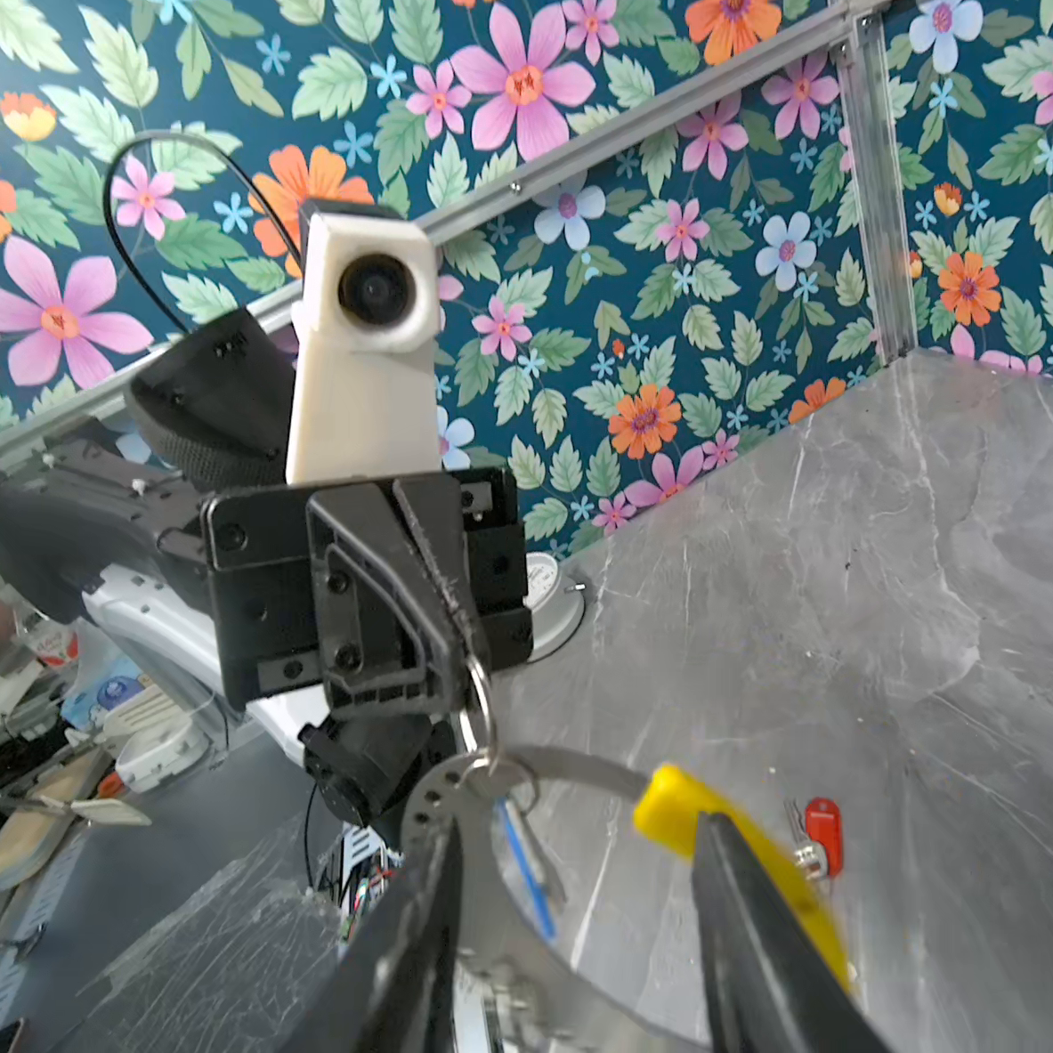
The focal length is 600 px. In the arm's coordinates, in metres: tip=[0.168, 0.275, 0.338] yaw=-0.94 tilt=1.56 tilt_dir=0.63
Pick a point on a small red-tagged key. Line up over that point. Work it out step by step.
Small red-tagged key: at (821, 830)
Where the gripper would land: below the image
Offset right in the image ≈ 0.048 m
Offset up in the image ≈ 0.191 m
Image right, in the arm's axes = (cos(yaw), sin(yaw)) = (cos(-0.94), sin(-0.94)) = (0.590, -0.808)
Image up, in the arm's axes = (-sin(yaw), cos(yaw)) = (0.808, 0.590)
Move = offset right · image right + offset up · image up = 0.048 · (0.590, -0.808) + 0.191 · (0.808, 0.590) = (0.183, 0.074) m
Target = tip + move = (0.168, 0.275) + (0.183, 0.074) = (0.351, 0.349) m
Distance to move = √(0.183² + 0.074²) = 0.197 m
Lined up already (within 0.02 m)? 0.197 ≥ 0.02, so no
